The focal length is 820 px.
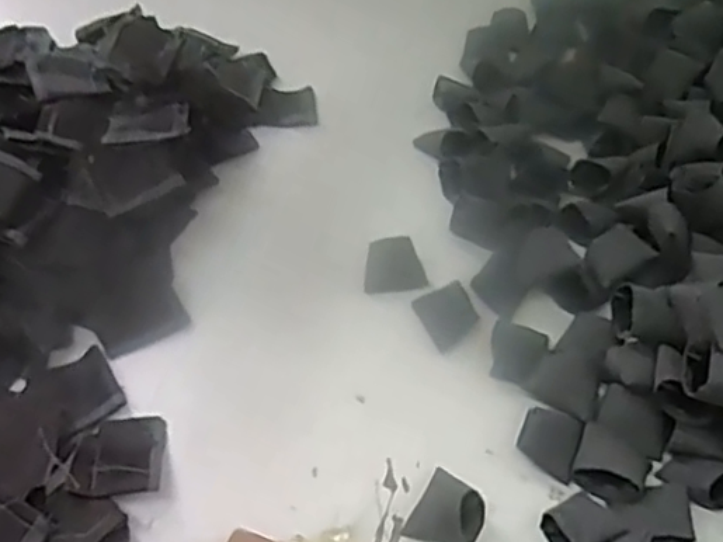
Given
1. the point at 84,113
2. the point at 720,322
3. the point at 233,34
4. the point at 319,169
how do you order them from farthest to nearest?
1. the point at 233,34
2. the point at 319,169
3. the point at 84,113
4. the point at 720,322

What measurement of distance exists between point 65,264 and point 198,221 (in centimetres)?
9.9

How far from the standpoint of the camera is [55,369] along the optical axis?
0.503 metres

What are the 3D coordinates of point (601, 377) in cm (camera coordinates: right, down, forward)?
(14.6, 6.4, 49.3)

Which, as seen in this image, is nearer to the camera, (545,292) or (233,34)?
(545,292)

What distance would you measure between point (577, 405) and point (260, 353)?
7.83 inches

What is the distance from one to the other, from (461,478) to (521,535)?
0.151 feet

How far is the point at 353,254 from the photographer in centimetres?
57.3

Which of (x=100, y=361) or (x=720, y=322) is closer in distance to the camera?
(x=720, y=322)

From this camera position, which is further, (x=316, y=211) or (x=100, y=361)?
(x=316, y=211)

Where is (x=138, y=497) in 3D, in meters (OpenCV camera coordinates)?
(-0.121, 0.123, 0.450)

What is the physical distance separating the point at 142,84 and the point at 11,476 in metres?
0.268

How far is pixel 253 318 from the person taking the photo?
1.762 ft

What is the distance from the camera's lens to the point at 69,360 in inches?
19.94

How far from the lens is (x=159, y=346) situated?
0.520 meters

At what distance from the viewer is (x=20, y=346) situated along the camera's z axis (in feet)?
1.658

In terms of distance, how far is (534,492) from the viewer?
1.514 ft

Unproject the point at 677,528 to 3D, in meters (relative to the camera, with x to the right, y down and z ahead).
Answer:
(0.166, 0.135, 0.424)

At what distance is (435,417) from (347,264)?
131mm

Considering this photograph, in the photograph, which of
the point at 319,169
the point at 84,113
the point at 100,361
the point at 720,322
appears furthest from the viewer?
the point at 319,169

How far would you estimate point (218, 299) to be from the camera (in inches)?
21.37

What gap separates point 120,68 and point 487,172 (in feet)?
0.880

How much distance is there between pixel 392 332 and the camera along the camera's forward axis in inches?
20.99
